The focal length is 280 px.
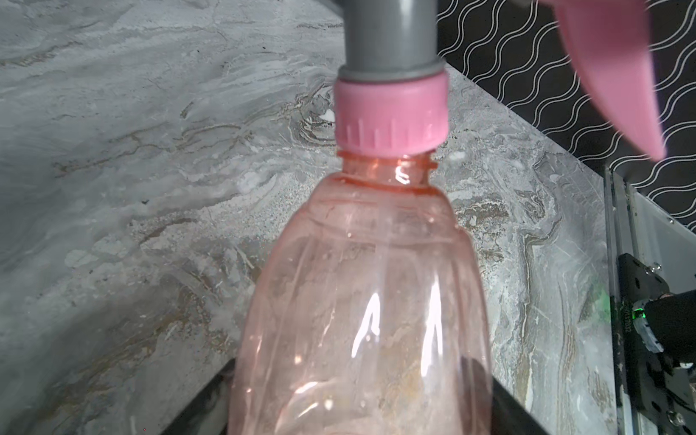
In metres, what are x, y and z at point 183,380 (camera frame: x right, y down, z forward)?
(-0.100, 0.093, 0.178)

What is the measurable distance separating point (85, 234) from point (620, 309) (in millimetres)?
533

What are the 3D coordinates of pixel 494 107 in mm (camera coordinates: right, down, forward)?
(249, -175, 474)

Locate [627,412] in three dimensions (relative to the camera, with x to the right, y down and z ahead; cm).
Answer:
(27.0, 17.7, 26.8)

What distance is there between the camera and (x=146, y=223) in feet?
0.70

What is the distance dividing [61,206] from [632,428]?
0.51m

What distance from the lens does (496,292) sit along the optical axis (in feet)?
0.94

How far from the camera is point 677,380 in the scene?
0.29 metres

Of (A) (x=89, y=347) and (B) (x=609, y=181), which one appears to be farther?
(B) (x=609, y=181)

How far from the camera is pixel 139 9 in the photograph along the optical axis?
313 mm

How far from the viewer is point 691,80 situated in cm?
39.0

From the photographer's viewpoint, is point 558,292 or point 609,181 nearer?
point 558,292

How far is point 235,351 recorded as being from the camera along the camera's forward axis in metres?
0.19

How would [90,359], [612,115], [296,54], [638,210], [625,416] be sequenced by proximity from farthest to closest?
[638,210]
[296,54]
[625,416]
[90,359]
[612,115]

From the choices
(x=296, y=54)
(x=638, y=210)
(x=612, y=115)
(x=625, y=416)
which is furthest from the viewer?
(x=638, y=210)

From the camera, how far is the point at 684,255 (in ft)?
1.46

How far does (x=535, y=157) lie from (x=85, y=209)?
540mm

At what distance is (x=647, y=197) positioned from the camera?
0.50 meters

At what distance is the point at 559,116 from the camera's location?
0.50m

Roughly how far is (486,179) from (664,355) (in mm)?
256

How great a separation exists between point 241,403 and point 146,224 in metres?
0.19

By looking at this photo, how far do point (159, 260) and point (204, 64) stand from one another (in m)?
0.21

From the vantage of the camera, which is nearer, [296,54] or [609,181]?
[296,54]
